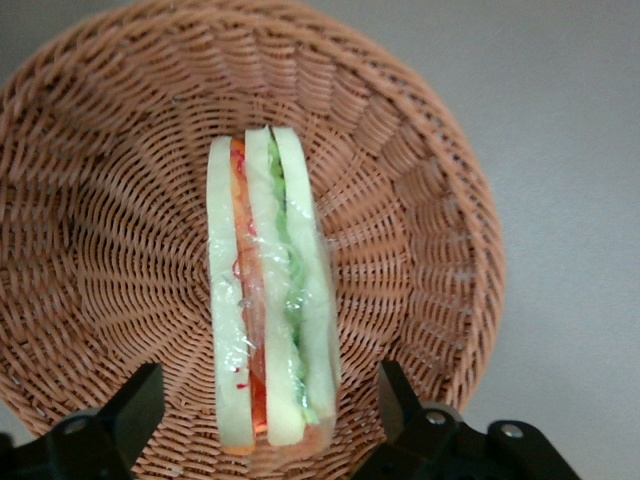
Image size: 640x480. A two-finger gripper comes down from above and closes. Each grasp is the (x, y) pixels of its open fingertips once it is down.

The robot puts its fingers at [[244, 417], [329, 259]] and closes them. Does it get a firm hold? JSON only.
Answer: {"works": false, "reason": "slips"}

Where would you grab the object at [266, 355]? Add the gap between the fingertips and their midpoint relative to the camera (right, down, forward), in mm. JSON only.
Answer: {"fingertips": [[206, 316], [349, 297]], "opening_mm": 64, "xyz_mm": [-20, 27, 171]}

